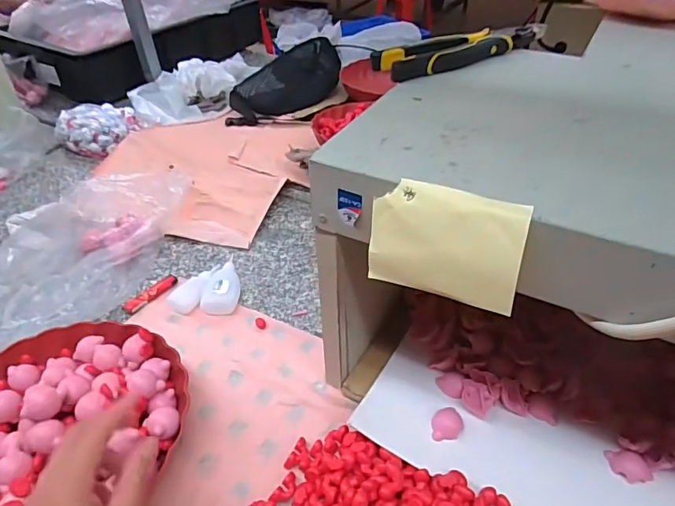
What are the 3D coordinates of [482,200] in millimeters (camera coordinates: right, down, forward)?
(89, -32, 294)

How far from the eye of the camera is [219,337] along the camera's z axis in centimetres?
57.4

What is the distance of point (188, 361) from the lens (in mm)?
544

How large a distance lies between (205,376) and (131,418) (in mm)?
93

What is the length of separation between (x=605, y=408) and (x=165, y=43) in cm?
114.6

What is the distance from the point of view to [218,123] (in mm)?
991

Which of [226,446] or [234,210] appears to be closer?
[226,446]

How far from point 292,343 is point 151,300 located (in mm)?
198

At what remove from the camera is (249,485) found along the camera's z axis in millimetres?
438

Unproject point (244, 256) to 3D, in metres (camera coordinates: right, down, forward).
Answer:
(-0.134, 0.005, 0.687)

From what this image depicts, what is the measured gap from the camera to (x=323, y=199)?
0.36 metres

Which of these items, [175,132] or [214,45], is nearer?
[175,132]

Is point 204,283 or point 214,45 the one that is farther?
point 214,45

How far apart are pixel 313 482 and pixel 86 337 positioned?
0.29 m

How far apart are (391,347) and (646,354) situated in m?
0.26

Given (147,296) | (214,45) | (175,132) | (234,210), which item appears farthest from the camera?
(214,45)

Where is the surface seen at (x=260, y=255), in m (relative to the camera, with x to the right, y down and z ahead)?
(-0.111, 0.004, 0.687)

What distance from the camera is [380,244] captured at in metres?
0.33

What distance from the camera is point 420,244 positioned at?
1.023ft

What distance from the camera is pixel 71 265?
67.3 cm

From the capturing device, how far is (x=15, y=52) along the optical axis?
110.6cm

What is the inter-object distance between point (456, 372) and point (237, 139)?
64.7cm

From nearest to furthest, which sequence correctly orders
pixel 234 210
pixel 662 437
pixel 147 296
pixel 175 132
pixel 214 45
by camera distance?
pixel 662 437, pixel 147 296, pixel 234 210, pixel 175 132, pixel 214 45
